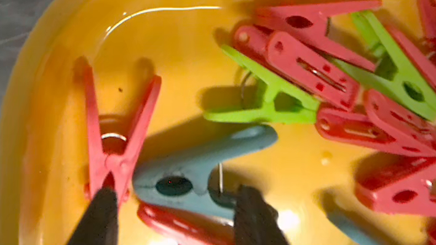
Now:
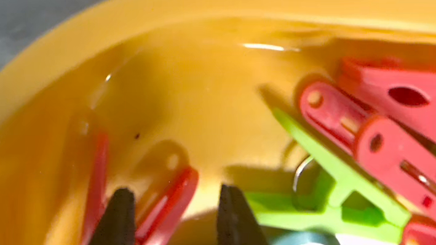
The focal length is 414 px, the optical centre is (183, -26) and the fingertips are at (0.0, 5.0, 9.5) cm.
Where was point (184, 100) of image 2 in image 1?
[161, 41]
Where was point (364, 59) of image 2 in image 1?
[269, 3]
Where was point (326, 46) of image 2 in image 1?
[246, 1]
